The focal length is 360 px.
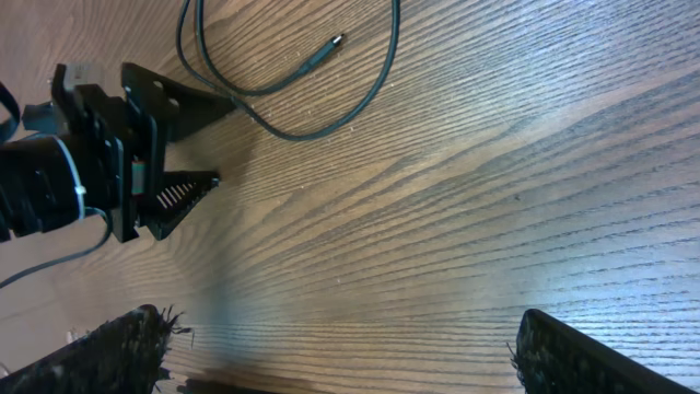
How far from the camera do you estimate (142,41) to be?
1.173ft

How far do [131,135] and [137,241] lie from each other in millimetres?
313

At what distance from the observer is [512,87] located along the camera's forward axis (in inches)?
7.57

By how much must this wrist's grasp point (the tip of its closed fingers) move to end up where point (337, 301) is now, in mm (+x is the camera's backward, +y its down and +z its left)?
(-209, 56, 8)

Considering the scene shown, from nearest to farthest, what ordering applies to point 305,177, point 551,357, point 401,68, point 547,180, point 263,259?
1. point 551,357
2. point 547,180
3. point 401,68
4. point 305,177
5. point 263,259

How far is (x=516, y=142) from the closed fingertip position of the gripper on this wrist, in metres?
0.154

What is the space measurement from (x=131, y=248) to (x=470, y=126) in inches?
18.96

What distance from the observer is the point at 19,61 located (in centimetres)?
53.4

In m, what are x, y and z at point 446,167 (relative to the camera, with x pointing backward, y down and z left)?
(-0.223, -0.017, -0.063)

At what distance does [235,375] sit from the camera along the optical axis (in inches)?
16.88

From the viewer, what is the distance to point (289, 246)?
0.319 metres

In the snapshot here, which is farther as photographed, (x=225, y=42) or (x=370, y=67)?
(x=225, y=42)

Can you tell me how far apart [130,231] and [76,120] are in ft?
0.280

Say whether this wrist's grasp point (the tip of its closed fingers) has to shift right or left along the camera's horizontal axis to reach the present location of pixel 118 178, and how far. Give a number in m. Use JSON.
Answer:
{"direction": "left", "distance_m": 0.149}

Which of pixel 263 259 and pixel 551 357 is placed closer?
pixel 551 357

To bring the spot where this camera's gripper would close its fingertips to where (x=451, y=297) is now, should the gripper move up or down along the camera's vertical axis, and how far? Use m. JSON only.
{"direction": "down", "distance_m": 0.035}

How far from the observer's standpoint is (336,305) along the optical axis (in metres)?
0.306

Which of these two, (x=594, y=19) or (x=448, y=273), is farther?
(x=448, y=273)

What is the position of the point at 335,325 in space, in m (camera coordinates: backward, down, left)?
(-0.313, 0.115, 0.010)

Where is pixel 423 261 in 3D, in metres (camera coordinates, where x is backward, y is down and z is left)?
(-0.249, 0.046, -0.054)

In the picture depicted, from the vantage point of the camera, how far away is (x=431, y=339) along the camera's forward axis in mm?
263

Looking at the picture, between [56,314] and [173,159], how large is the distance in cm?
61.0

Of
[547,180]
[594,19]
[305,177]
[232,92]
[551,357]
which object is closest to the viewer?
[551,357]

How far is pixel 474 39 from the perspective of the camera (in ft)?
0.645

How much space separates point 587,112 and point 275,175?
0.738 feet

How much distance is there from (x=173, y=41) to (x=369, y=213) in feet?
0.818

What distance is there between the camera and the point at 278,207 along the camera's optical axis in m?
0.313
